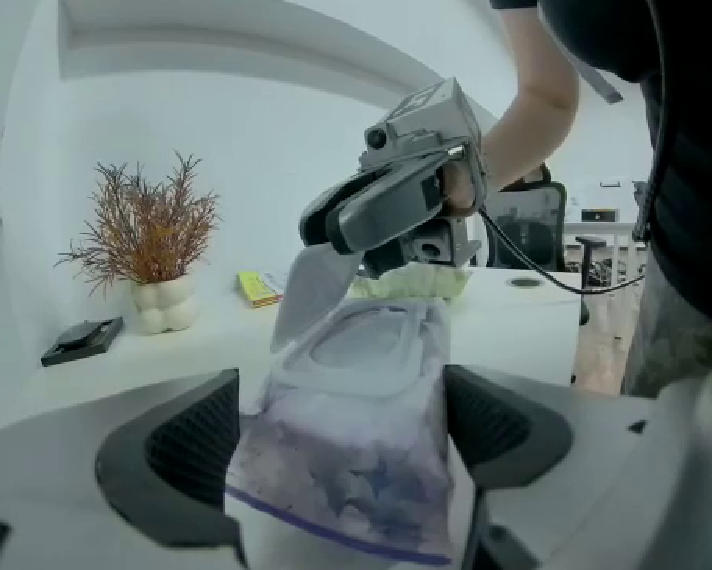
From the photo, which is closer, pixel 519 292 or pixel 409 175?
pixel 409 175

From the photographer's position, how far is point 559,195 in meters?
1.043

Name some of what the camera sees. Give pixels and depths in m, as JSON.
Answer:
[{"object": "pack", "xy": [353, 450], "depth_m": 0.071}]

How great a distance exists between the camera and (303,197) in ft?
2.020

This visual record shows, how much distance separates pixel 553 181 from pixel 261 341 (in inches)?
62.69

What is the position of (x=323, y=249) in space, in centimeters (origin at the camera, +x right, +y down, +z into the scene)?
(-1.6, -1.8, 11.6)

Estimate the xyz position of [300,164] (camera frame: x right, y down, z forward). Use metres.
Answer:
(-0.154, -0.333, 0.590)

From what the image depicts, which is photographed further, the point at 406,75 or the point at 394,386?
the point at 406,75

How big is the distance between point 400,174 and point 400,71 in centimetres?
93.5

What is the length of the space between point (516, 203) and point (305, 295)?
159.7 centimetres

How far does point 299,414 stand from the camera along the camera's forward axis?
82 mm

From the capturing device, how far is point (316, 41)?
18.79 inches

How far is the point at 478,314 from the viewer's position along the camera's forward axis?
286 millimetres

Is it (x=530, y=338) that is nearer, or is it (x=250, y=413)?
(x=250, y=413)

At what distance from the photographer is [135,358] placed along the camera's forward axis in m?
0.236

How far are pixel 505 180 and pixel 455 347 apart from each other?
191 millimetres

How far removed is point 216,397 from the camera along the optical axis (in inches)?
2.62

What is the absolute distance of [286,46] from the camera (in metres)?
0.468
